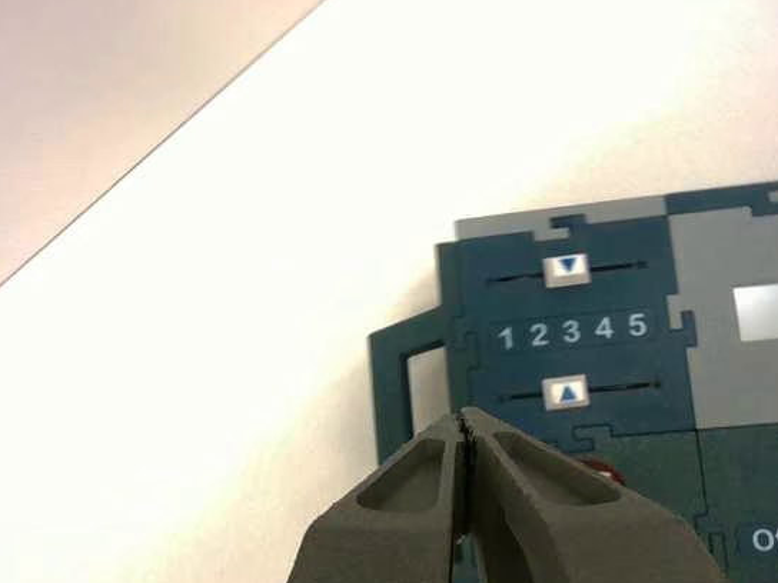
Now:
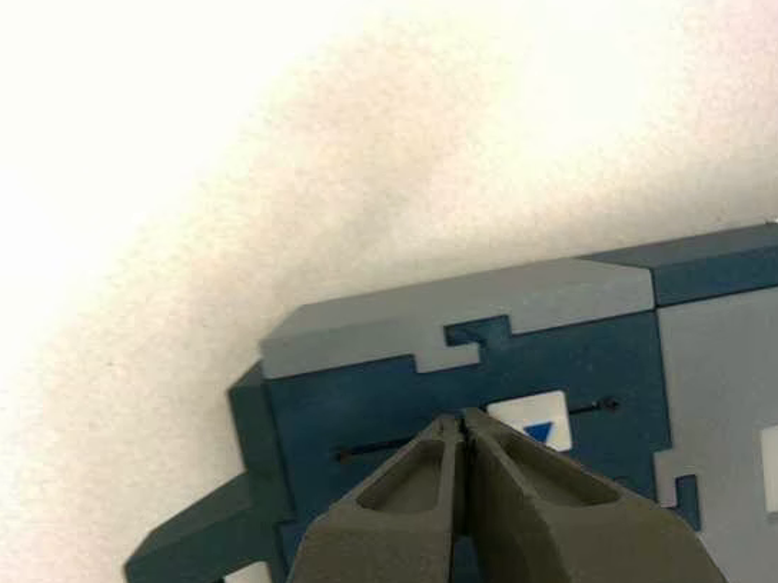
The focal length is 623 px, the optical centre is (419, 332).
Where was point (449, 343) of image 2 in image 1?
[553, 227]
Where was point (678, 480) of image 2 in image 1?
[682, 313]
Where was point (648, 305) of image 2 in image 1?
[662, 213]
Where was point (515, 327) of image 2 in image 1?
[588, 221]
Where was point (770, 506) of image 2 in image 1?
[743, 337]
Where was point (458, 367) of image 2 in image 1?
[557, 239]
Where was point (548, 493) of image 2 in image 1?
on the gripper
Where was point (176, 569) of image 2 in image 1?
[397, 340]
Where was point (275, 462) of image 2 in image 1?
[456, 283]
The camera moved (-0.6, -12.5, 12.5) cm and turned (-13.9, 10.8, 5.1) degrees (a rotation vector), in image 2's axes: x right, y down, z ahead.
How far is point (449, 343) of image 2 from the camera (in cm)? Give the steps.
Same point in image 1: (553, 227)
Lens distortion: small
Without the rotation = (553, 227) rotated by (13.9, -10.8, -5.1) degrees = (421, 58)
Parallax in y = 58 − 343 = -285 px
Pixels from centre = 58 − 332 = -274 px
Depth = (focal length × move down − pixels from centre × move ahead) ÷ parallax = (623 × (-12.5) − (-274) × 12.5) ÷ (-285) = (-7787.5 − (-3425)) ÷ (-285) = -4362.5 ÷ (-285) = 15.3 cm
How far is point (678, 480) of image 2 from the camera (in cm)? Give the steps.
Same point in image 1: (682, 313)
Lens distortion: small
Without the rotation = (682, 313) rotated by (13.9, -10.8, -5.1) degrees = (550, 145)
Parallax in y = 145 − 480 = -335 px
Pixels from centre = 145 − 332 = -187 px
Depth = (focal length × move down − pixels from centre × move ahead) ÷ parallax = (623 × (-12.5) − (-187) × 12.5) ÷ (-335) = (-7787.5 − (-2337.5)) ÷ (-335) = -5450 ÷ (-335) = 16.3 cm
